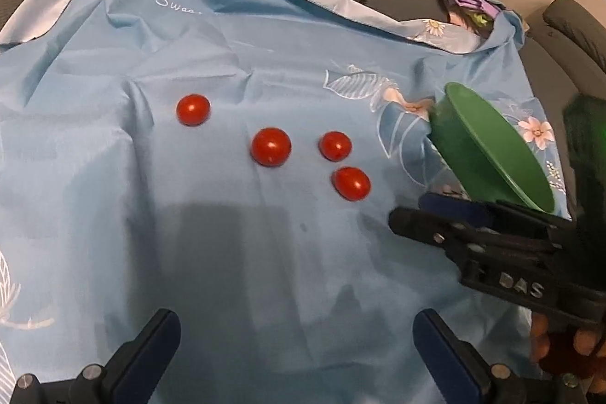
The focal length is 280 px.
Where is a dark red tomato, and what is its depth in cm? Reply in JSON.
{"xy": [270, 143], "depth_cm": 20.0}
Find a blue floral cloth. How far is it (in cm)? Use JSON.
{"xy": [81, 212], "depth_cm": 13.6}
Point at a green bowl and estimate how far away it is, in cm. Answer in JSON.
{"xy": [485, 152], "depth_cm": 20.8}
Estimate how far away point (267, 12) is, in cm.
39.3
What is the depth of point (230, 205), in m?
0.19
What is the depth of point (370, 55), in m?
0.40
